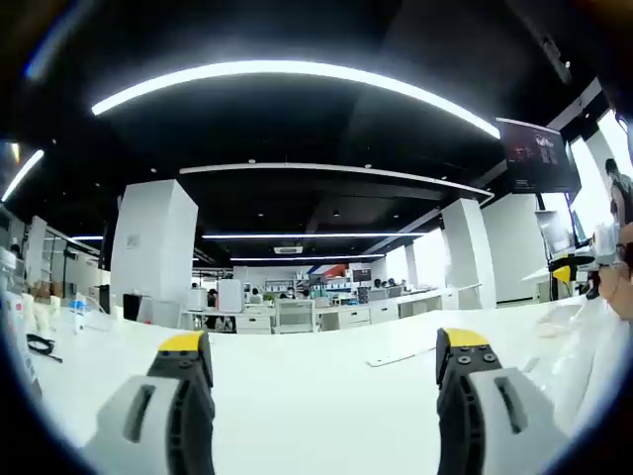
In this image, the depth of the white counter located at (297, 386) is roughly 0.35 metres.
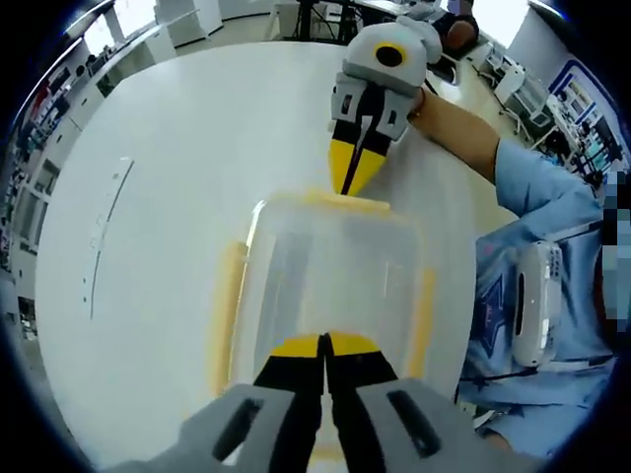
In this image, the depth of the white table located at (177, 148) is roughly 0.25 metres.
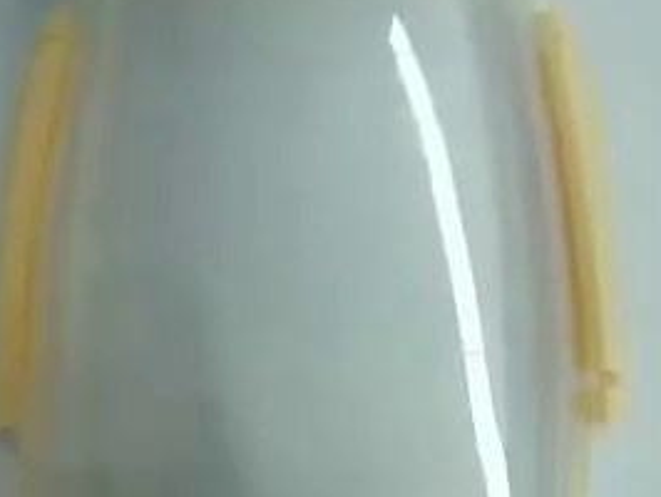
In this image, the depth of the box located at (287, 259) is roughly 0.13 metres.
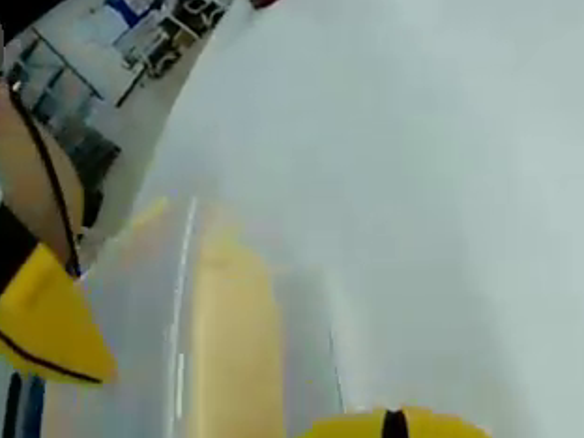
In this image, the depth of point (420, 322) is roughly 0.15 metres.
